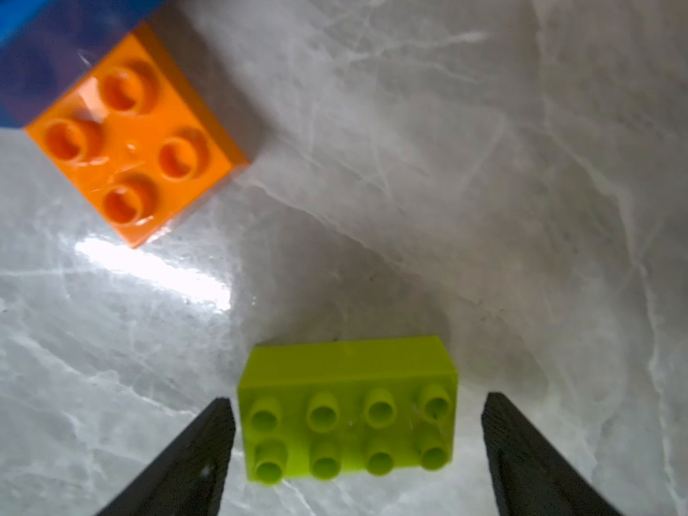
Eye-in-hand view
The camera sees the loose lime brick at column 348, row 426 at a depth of 4 in.
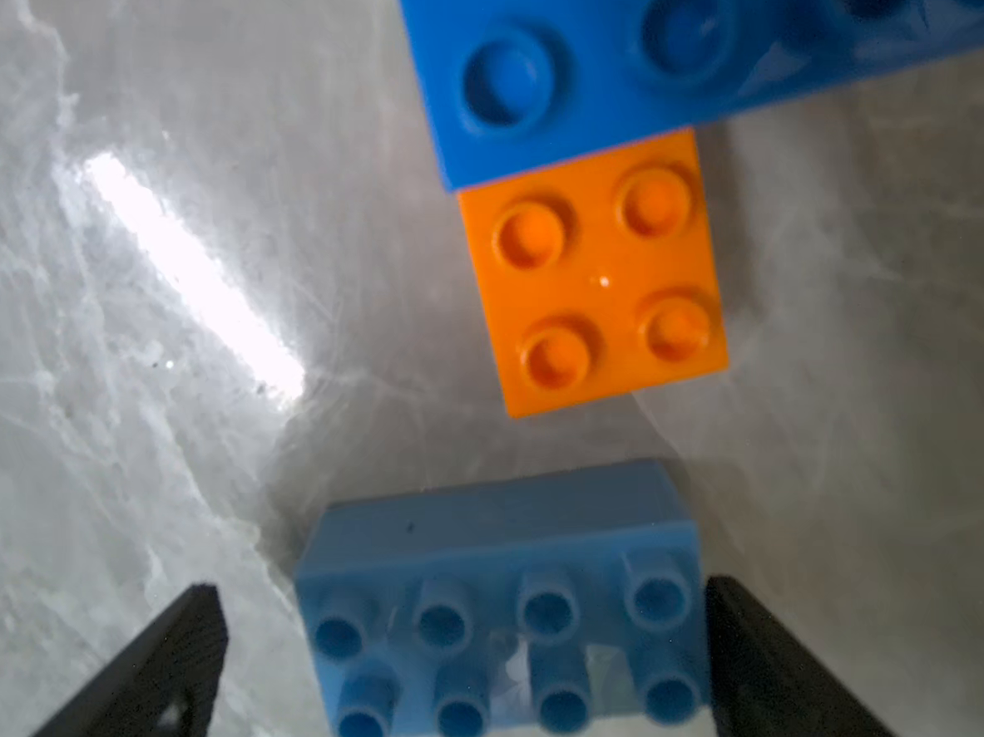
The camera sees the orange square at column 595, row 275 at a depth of 3 in.
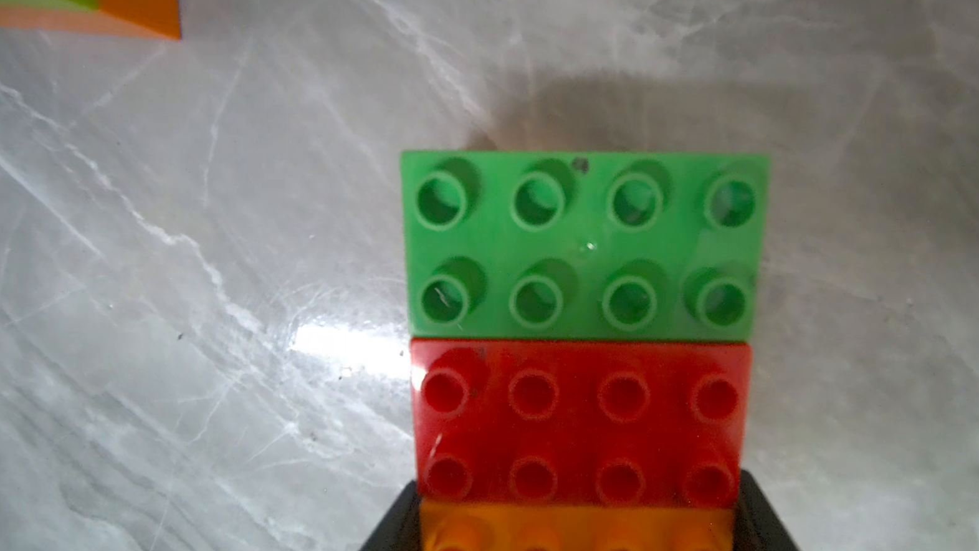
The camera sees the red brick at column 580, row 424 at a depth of 3 in.
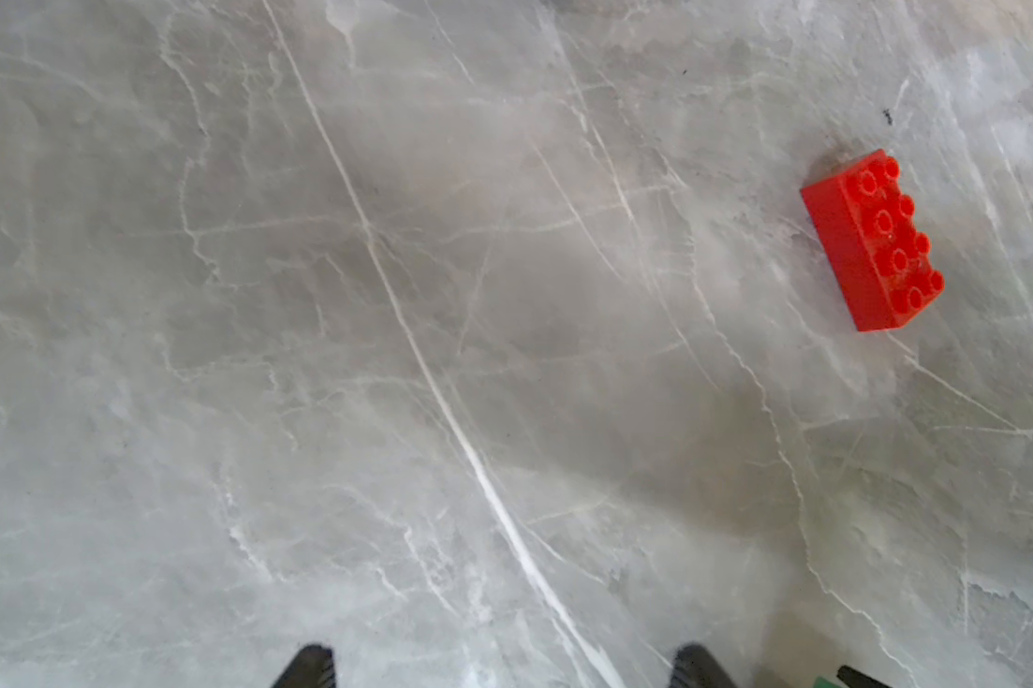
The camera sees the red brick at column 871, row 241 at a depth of 10 in.
